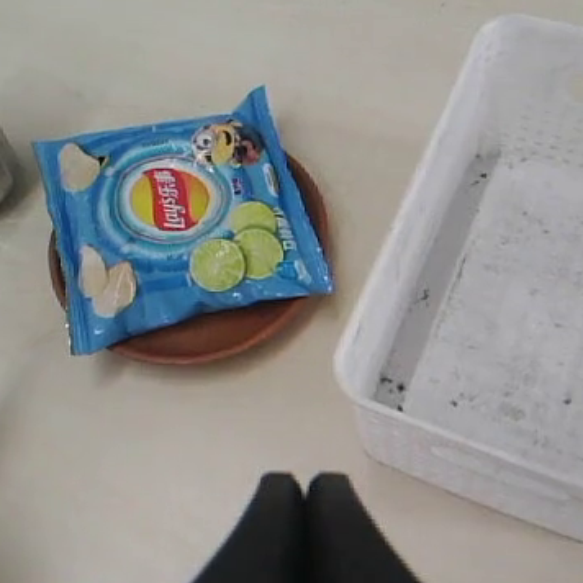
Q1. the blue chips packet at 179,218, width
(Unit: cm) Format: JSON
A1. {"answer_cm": 12.5}

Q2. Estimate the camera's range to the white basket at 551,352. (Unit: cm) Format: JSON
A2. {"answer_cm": 40.4}

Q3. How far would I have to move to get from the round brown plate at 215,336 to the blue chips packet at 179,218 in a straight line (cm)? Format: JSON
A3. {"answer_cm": 6.2}

